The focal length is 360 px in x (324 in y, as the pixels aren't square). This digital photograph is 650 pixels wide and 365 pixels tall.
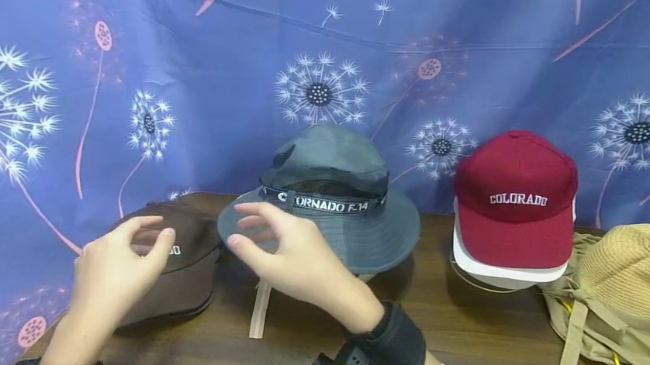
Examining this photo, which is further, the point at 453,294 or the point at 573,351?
the point at 453,294

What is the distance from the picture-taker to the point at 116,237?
391mm

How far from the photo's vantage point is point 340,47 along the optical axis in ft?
2.12

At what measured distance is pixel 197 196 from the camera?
879mm

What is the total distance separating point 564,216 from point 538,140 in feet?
0.43

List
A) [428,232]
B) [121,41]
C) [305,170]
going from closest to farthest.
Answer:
[305,170], [121,41], [428,232]

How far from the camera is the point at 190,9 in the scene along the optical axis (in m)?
0.65

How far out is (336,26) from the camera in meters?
0.63

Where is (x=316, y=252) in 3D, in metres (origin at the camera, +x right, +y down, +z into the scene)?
(-0.008, 0.068, 0.315)

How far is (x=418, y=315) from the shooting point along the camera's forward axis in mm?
550

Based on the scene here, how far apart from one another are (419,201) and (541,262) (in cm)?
35.9

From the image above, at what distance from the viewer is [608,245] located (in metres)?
0.55

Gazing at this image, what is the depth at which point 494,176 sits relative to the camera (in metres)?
0.52

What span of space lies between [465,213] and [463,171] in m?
0.08

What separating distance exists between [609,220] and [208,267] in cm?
87.9

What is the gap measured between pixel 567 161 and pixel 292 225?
0.44 meters

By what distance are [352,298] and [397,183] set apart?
0.53m

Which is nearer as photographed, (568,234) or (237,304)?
(568,234)

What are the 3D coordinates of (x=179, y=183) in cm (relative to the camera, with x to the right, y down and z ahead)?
(-32.7, 0.3, 84.9)

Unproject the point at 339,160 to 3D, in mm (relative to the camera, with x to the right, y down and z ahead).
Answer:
(21, -32, 484)

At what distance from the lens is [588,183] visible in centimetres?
75.2

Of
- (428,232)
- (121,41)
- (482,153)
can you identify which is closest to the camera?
(482,153)

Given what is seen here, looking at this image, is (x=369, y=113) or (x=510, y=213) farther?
(x=369, y=113)
